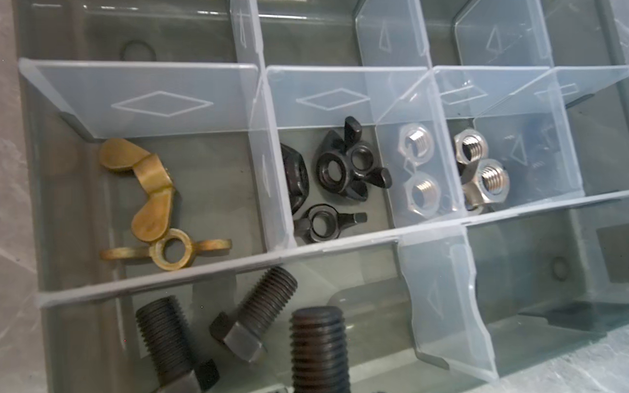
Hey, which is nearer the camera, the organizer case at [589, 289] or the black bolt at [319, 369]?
the black bolt
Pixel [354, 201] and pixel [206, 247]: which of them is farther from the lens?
pixel [354, 201]
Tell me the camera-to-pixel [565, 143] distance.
16.0 centimetres
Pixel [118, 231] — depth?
14.8 centimetres
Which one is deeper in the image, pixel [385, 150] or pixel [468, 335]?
pixel [385, 150]
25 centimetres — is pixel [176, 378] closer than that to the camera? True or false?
true
